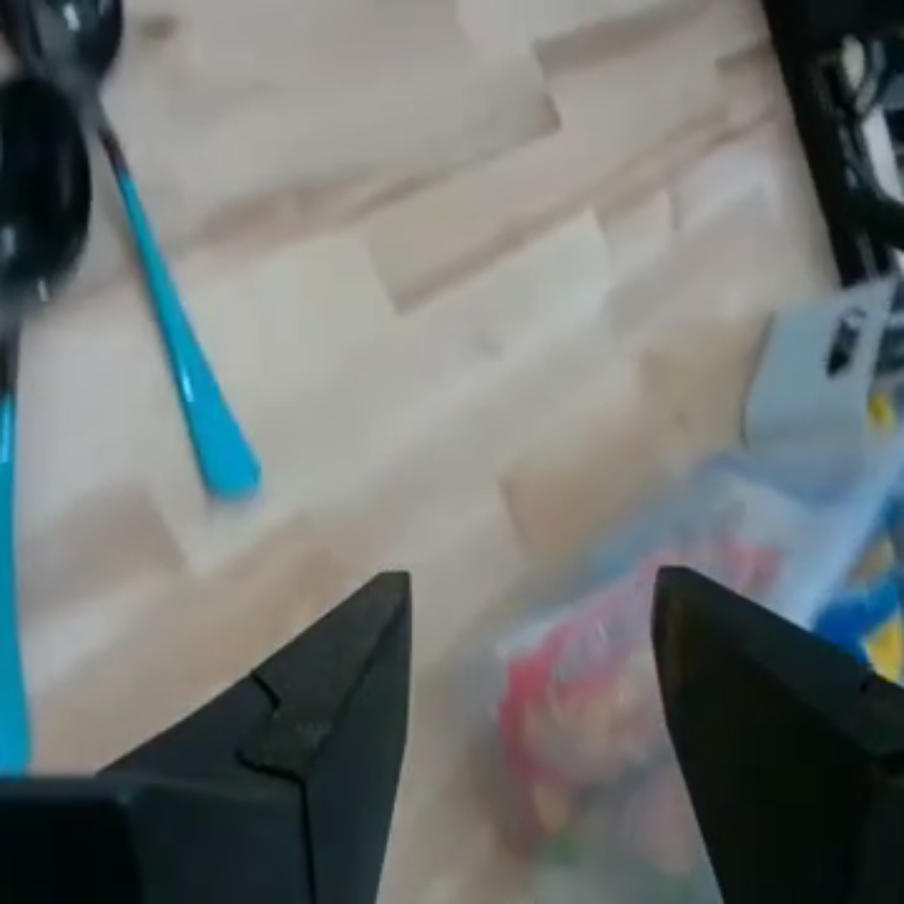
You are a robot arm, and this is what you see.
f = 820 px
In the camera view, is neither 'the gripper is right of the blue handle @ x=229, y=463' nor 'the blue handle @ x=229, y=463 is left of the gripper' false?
Yes
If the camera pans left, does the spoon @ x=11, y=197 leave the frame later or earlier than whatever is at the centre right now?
Later
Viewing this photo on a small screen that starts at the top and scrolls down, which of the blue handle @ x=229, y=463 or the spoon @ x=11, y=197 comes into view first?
The spoon
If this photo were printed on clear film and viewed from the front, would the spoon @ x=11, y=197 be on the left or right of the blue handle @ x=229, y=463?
Left
